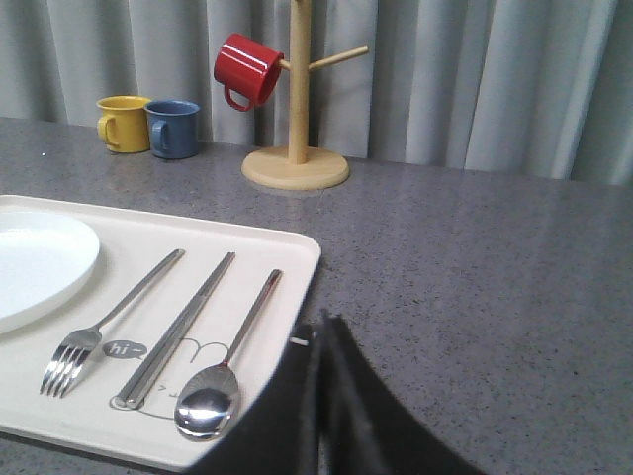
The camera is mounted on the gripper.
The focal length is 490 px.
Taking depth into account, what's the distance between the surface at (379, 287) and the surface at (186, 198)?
Just about 271 millimetres.
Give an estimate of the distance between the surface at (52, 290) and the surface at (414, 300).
Close to 301 millimetres.
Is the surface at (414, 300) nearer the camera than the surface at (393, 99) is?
Yes
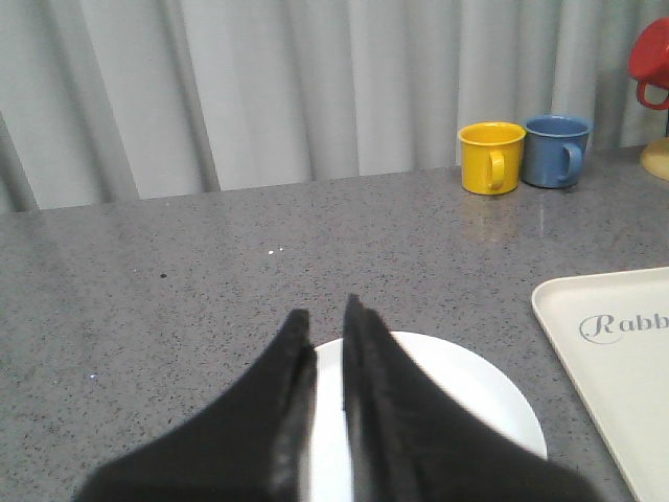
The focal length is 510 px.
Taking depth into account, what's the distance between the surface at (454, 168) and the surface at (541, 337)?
Just about 347 millimetres.
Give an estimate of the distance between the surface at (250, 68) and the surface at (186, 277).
Close to 275 millimetres.
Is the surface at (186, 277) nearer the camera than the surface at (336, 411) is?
No
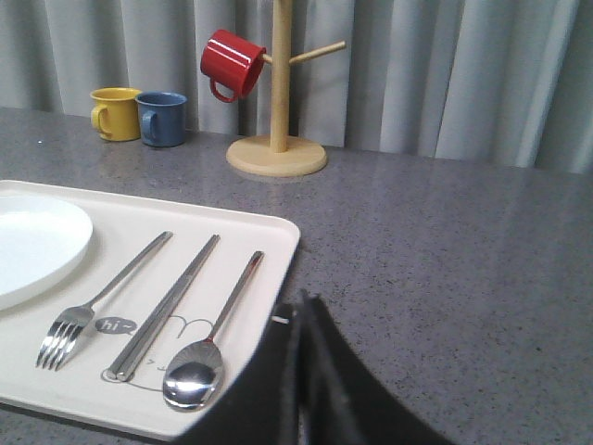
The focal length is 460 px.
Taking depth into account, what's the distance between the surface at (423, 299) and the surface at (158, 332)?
Just about 221 millimetres.
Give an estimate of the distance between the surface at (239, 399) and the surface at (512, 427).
Close to 280 millimetres.
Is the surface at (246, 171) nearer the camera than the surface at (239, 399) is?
No
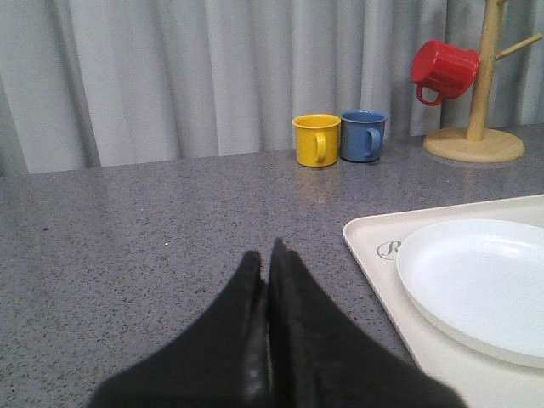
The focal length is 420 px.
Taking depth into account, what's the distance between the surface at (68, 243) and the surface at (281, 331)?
Just about 462 millimetres.
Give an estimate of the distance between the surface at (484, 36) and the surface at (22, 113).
Close to 714 millimetres.
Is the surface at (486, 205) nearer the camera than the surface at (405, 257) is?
No
